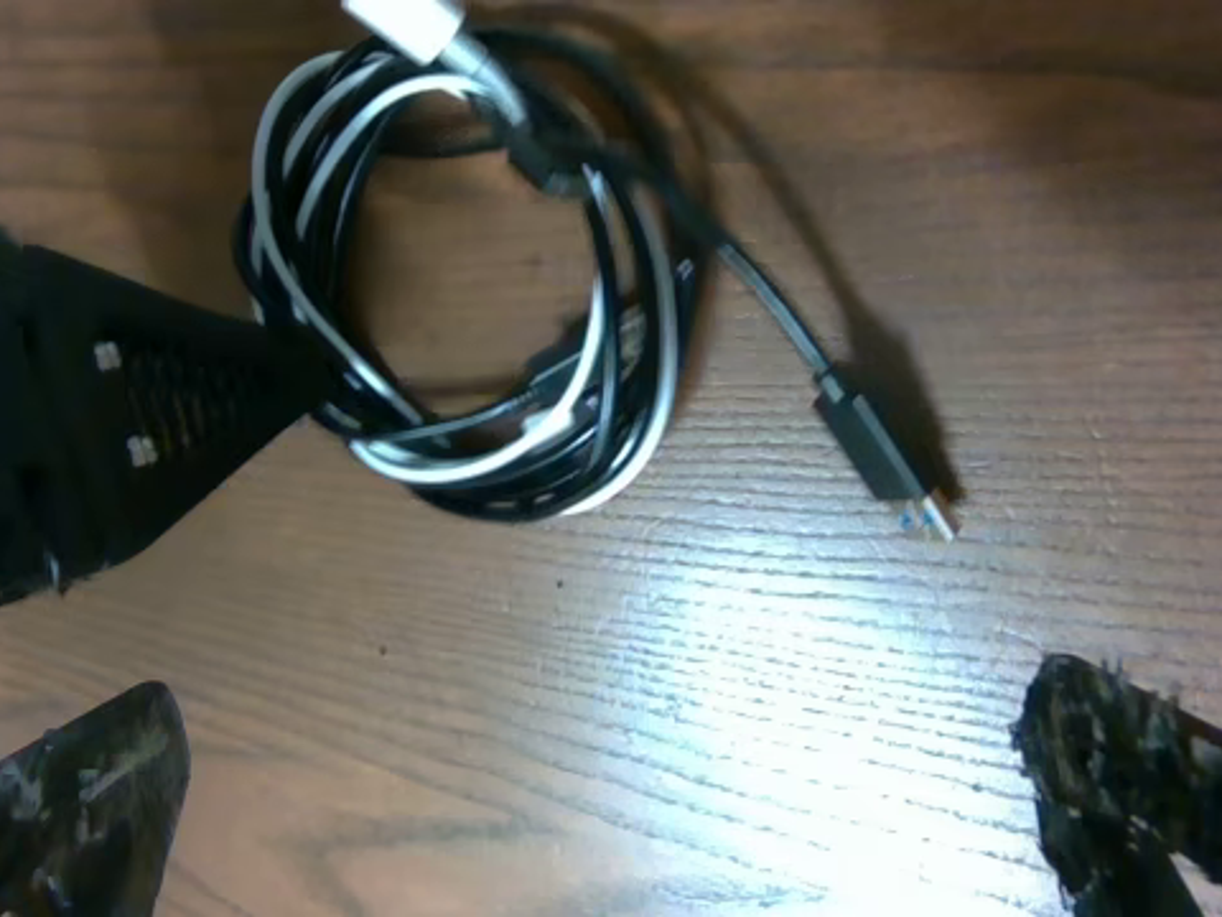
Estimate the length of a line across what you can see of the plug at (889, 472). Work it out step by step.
Actual span: about 4.5 cm
Edges: (818, 383), (943, 538)
Span in the image = sqrt((943 - 818)^2 + (538 - 383)^2) = 199 px
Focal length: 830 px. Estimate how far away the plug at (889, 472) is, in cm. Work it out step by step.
Distance = focal length * actual span / span in the image = 830 * 4.5 / 199 = 18.8 cm
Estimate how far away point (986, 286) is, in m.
0.170
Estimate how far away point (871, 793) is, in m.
0.202
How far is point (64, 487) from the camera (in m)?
0.146
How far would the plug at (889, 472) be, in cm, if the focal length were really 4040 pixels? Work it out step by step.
Distance = focal length * actual span / span in the image = 4040 * 4.5 / 199 = 91.4 cm
